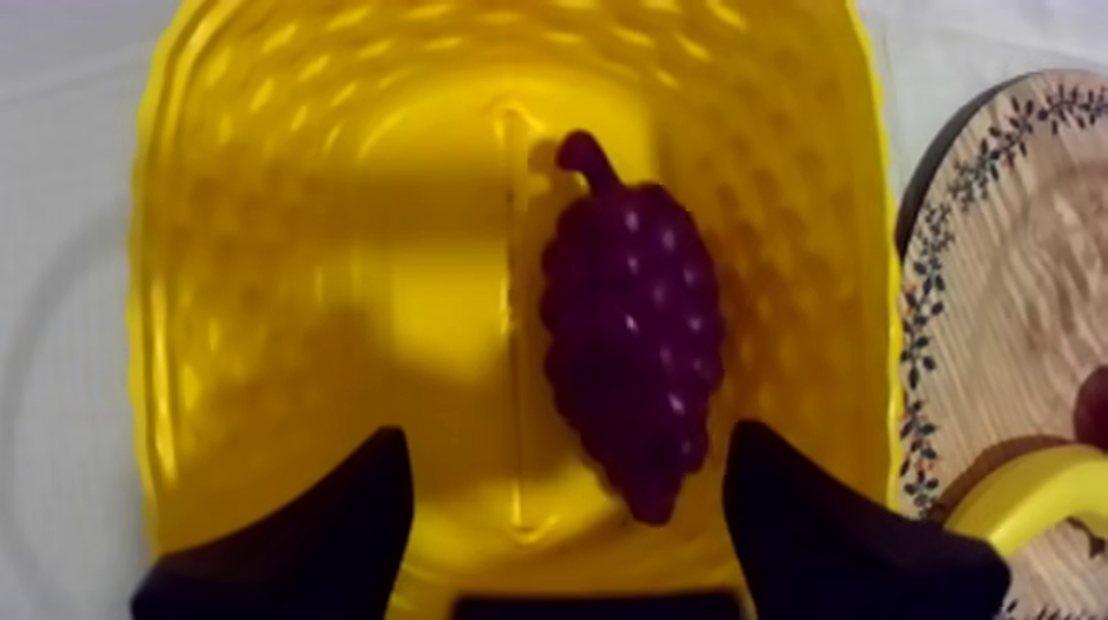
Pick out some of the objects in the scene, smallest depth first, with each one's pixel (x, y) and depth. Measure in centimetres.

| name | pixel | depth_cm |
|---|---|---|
| yellow toy banana | [1031, 493] | 20.9 |
| yellow plastic basket | [345, 210] | 24.2 |
| round wooden plate | [1004, 294] | 24.7 |
| dark red toy fruit | [1092, 398] | 24.8 |

